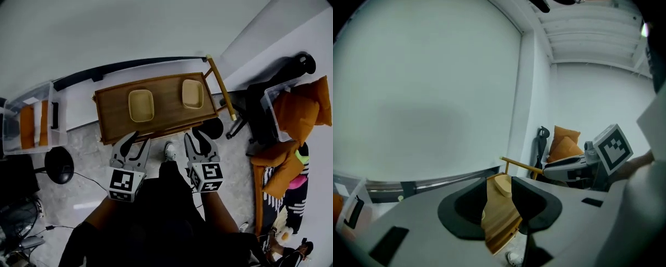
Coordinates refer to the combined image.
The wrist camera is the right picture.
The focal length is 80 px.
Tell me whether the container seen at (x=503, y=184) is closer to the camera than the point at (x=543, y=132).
yep

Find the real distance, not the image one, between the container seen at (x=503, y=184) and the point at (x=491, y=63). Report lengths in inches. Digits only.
36.9

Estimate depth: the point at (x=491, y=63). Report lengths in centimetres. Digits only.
59.0

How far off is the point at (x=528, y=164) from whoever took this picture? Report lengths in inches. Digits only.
43.7

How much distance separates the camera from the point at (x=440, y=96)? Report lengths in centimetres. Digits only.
40.4

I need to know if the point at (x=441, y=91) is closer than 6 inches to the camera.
nope

